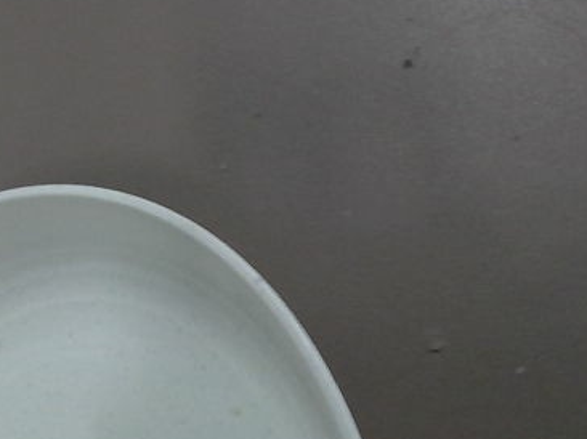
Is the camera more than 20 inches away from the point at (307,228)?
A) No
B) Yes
A

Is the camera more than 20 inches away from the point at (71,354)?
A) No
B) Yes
A

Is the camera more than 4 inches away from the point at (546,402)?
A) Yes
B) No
A

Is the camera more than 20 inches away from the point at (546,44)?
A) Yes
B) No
B

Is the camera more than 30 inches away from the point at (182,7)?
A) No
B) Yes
A

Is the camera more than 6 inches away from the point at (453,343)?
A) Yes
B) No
A

